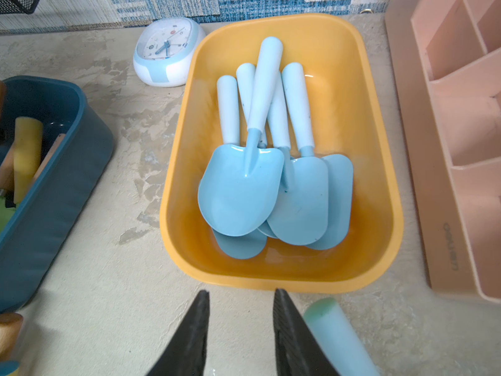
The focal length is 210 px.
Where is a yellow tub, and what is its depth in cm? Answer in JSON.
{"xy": [322, 42], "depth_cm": 22.8}
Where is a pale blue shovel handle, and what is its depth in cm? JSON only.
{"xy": [293, 75], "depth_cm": 24.1}
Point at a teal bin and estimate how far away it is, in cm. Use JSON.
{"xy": [3, 284], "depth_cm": 18.3}
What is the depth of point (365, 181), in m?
0.171
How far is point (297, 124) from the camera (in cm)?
22.6
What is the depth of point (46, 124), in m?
0.293
